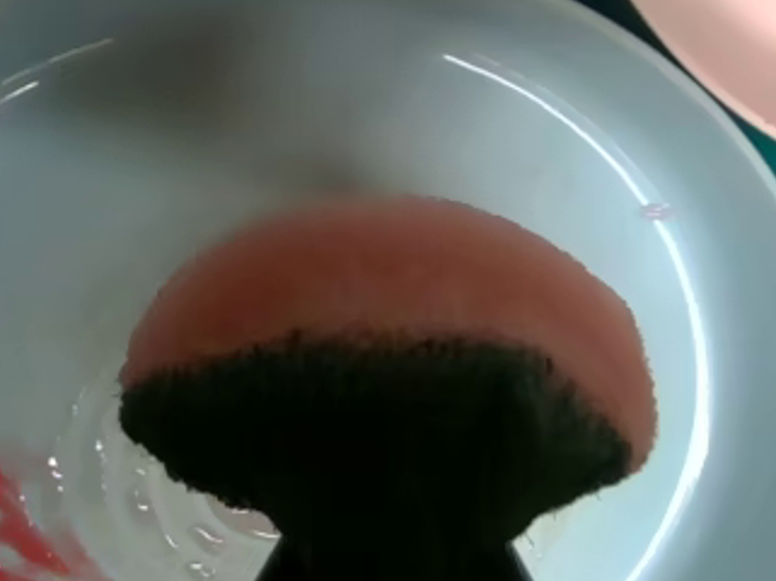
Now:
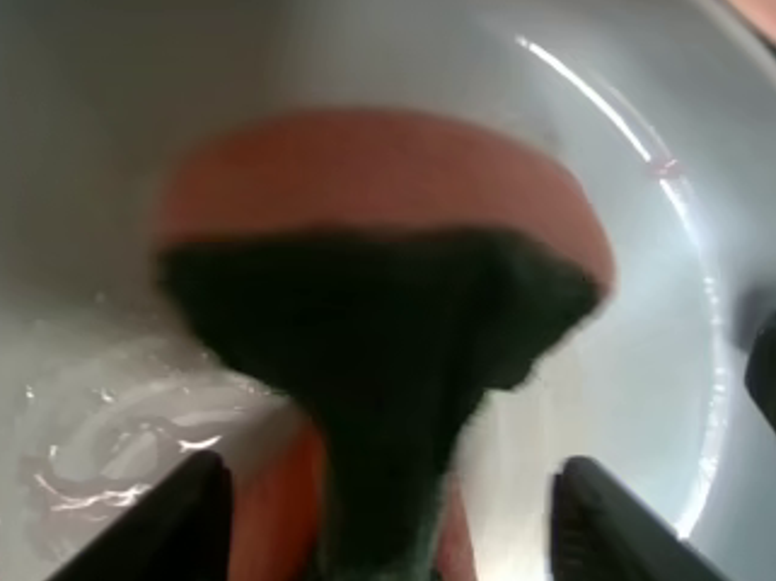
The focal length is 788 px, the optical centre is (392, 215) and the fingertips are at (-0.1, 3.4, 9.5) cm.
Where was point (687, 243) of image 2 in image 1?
[676, 285]
